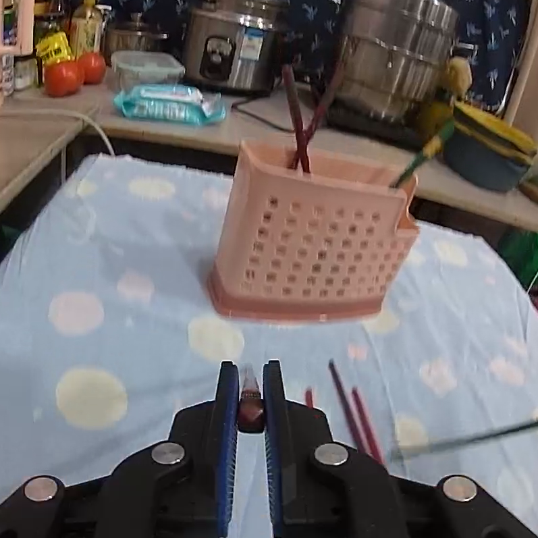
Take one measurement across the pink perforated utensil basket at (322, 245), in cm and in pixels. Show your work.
Actual size ≈ 15.8 cm
Opposite edges: (301, 320), (331, 154)
Size in pixels = √((331 - 301)² + (320 - 154)²) = 169 px
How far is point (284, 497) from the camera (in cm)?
6.6
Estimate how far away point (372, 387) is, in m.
0.342
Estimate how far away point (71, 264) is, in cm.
37.3
